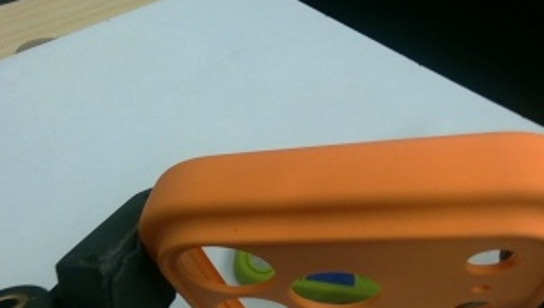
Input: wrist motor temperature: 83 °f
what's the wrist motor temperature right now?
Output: the wrist motor is at 83 °f.
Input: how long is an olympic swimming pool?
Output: 50 metres
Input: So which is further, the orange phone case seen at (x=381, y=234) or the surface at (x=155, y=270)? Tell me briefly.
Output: The surface at (x=155, y=270), by depth.
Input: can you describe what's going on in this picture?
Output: an orange phone case with cutouts is up close to the camera, next to a dark gripper part on the left. behind it is a plain white surface, with something green and blue showing through the holes. there's a bit of light wood in one corner and a dark area in another.
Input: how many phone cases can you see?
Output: there's just one phone case.
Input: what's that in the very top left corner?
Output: that's a bit of a light wood surface.
